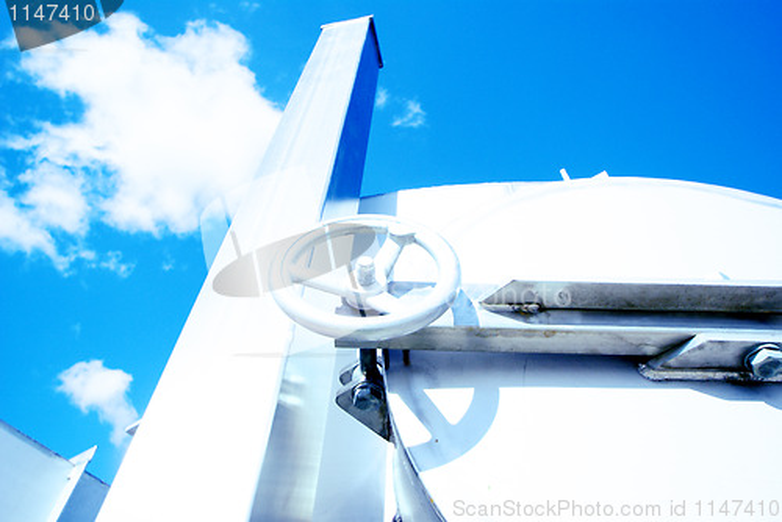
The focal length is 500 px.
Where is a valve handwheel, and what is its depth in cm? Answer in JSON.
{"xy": [365, 280], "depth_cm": 66.1}
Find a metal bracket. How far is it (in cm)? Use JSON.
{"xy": [365, 393], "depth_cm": 69.9}
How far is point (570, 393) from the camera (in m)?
0.657
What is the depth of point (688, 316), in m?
0.708
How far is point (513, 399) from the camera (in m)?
0.651
